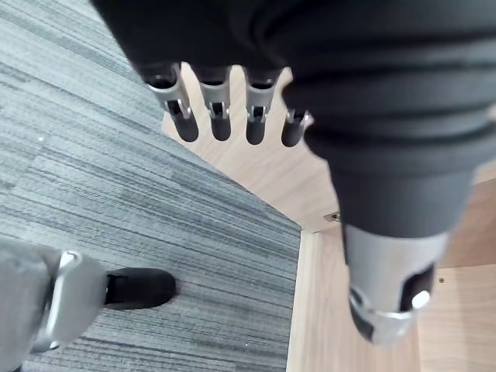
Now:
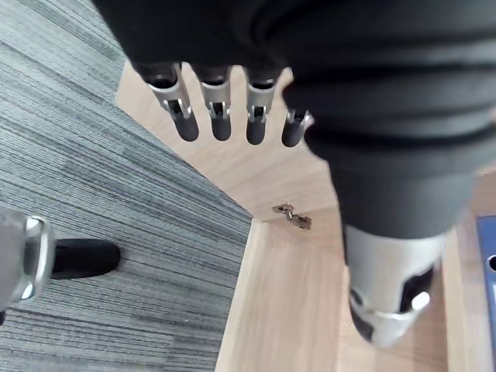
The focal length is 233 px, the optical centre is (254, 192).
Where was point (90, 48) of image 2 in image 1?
[136, 85]
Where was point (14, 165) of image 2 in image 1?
[78, 198]
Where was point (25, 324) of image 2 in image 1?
[93, 353]
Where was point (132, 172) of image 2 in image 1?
[181, 194]
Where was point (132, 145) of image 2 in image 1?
[179, 168]
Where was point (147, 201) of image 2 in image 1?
[197, 221]
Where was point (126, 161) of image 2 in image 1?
[175, 184]
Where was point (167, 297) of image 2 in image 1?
[224, 319]
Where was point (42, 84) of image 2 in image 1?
[97, 121]
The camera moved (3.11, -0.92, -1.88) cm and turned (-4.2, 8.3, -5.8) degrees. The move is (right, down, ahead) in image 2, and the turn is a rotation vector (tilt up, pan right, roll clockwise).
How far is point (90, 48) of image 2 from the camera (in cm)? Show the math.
Match in image 1: (136, 85)
Lens distortion: small
Corrected for the turn = (136, 85) rotated by (4.2, -8.3, 5.8) degrees = (98, 38)
Shift in y = 38 - 48 = -10 px
Pixels from centre = 38 - 192 = -154 px
Depth = (focal length · move down - pixels from centre · move ahead) / shift = (233 · (-0.92) - (-154) · (-1.88)) / (-10) = (-214.36 - 289.52) / (-10) = -503.88 / (-10) = 50.4 cm
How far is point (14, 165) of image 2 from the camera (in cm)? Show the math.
Match in image 1: (78, 198)
Lens distortion: small
Corrected for the turn = (78, 198) rotated by (4.2, -8.3, 5.8) degrees = (18, 158)
Shift in y = 158 - 165 = -7 px, too small to triangulate
Depth by eye ≈ 39.2 cm
